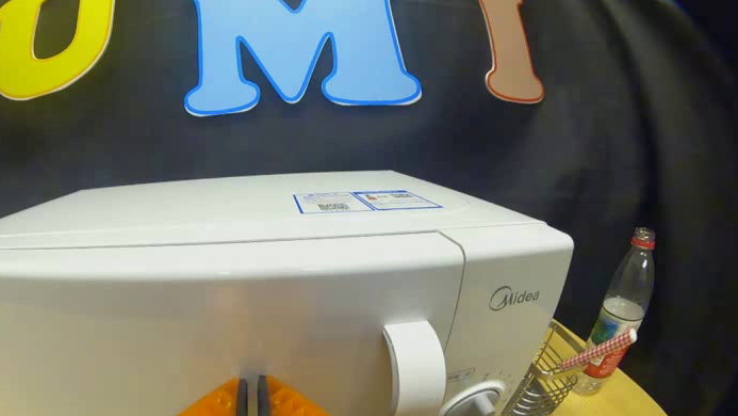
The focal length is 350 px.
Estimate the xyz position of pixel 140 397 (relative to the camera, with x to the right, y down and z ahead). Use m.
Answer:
(-0.097, 0.099, 0.110)

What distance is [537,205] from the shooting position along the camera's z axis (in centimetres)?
56.4

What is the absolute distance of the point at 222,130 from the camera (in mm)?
457

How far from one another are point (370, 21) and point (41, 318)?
554mm

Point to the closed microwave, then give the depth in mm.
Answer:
[206,315], 109 mm

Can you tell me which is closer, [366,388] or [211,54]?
[366,388]

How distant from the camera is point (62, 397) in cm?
9.8

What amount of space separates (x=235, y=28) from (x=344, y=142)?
0.257 metres

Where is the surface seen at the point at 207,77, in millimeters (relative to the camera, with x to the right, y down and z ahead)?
(-217, -226, 436)

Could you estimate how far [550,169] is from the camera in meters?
0.556

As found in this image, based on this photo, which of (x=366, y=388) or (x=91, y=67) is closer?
(x=366, y=388)

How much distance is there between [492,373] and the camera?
0.531 ft

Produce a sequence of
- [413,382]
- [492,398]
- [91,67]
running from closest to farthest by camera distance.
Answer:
[413,382] < [492,398] < [91,67]

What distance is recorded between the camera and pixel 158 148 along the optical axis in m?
0.437

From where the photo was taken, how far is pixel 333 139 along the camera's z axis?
0.493 m

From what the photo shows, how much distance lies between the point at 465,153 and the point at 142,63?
518mm

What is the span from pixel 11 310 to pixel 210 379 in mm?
99

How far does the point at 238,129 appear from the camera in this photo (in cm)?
46.2
